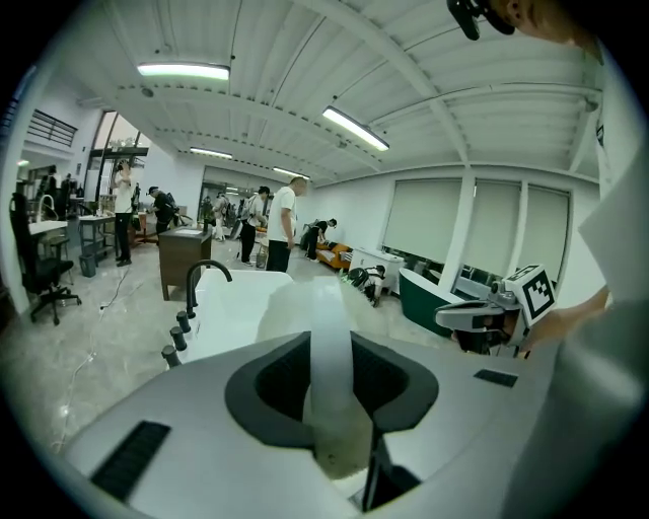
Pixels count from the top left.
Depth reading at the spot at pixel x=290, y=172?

approx. 3.97 m

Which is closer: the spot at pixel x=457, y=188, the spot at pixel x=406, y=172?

the spot at pixel x=457, y=188

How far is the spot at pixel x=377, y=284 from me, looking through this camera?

approx. 2.34 m

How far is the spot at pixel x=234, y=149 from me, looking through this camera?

approx. 3.21 m

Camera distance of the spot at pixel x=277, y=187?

approx. 4.72 m

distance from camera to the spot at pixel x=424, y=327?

approx. 1.96 m

